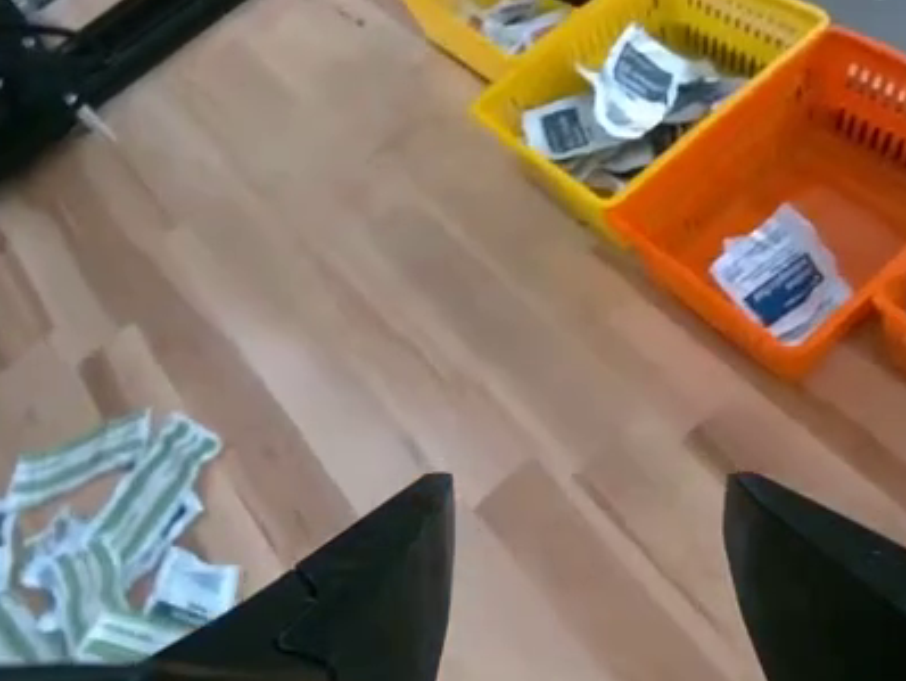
how far is the white-and-green strip at (53, 472) off the gripper centerline, left or right?
[A] 282 mm to the right [B] 282 mm to the left
B
